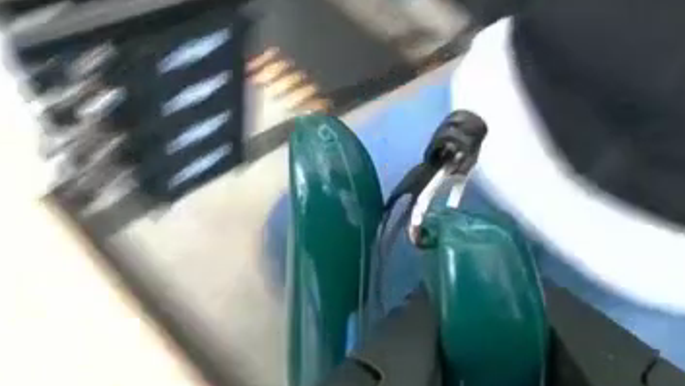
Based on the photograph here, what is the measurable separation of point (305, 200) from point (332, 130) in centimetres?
1.3

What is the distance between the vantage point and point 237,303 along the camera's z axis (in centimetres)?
34.9

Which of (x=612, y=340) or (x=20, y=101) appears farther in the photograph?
(x=20, y=101)

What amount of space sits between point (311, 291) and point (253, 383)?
226 millimetres

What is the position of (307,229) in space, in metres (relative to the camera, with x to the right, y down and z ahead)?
(-0.005, 0.006, 0.106)

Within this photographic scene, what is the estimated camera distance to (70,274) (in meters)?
0.349

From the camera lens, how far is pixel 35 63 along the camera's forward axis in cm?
40.8

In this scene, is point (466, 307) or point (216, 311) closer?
point (466, 307)

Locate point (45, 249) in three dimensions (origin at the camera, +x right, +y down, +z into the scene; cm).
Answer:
(-15.8, 3.1, 35.8)

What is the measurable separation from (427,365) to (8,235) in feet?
1.135

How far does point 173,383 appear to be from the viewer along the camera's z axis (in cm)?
31.3

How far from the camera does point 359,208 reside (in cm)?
10.7

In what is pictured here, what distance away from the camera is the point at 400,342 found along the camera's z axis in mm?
78

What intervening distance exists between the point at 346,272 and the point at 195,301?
256 millimetres

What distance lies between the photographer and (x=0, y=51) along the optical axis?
0.381 meters

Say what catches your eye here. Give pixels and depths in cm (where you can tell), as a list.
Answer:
- pruners (489,319): 7.7 cm
- metal clasp (449,160)

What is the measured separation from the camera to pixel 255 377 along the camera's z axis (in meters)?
0.319
